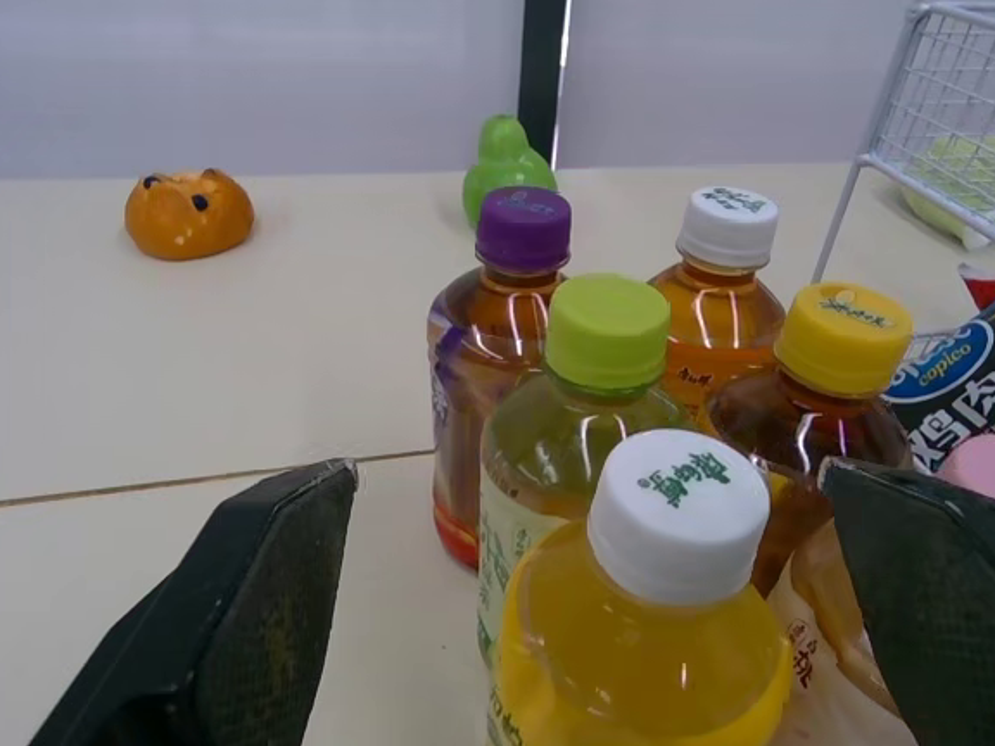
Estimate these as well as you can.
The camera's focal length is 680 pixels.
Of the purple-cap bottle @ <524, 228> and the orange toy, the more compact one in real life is the purple-cap bottle.
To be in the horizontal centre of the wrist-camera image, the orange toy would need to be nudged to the right.
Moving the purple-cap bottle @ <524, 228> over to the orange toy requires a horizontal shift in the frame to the left.
